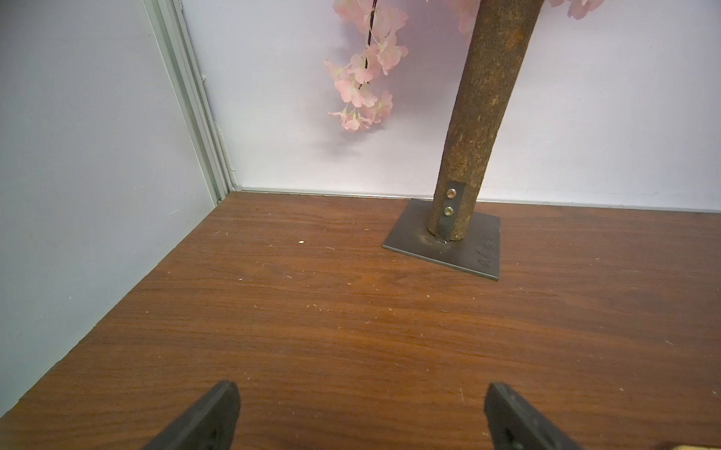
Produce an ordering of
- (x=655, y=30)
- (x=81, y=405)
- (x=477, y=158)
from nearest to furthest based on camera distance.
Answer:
(x=81, y=405) < (x=477, y=158) < (x=655, y=30)

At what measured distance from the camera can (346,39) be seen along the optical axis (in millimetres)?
348

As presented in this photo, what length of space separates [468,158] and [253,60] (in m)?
0.337

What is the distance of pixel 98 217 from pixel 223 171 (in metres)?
0.202

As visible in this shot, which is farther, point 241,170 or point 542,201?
point 241,170

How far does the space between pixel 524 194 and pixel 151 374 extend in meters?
0.547

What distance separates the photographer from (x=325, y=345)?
22.0 cm

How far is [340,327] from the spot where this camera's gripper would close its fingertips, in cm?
14.2

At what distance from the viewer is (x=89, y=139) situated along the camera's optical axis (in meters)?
0.266

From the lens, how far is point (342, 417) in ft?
0.579

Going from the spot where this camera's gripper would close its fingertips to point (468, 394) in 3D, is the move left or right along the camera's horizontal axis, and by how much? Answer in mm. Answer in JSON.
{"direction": "right", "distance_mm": 80}

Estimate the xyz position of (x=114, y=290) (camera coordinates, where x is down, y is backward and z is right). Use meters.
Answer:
(0.053, -0.292, -0.286)

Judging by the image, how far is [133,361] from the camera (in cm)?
21.2

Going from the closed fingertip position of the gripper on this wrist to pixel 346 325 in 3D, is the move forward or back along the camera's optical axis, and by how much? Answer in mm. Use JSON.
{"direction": "forward", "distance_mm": 140}

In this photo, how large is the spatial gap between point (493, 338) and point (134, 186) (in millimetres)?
434

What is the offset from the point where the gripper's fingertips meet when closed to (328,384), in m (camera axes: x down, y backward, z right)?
(0.052, -0.099, -0.025)

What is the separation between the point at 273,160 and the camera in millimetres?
454

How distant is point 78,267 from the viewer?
258mm

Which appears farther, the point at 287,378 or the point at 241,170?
the point at 241,170

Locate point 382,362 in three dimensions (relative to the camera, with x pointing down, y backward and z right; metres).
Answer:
(0.093, -0.208, 0.018)

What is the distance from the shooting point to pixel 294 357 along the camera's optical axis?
0.696 ft

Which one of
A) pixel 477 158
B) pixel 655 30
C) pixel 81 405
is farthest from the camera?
pixel 655 30

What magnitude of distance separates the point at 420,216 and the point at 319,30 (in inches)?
11.02

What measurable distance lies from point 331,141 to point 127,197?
0.936 ft

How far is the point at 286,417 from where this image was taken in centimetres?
17.7

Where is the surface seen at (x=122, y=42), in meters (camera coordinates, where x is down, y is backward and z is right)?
(-0.217, -0.295, -0.276)

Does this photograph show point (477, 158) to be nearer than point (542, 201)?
Yes
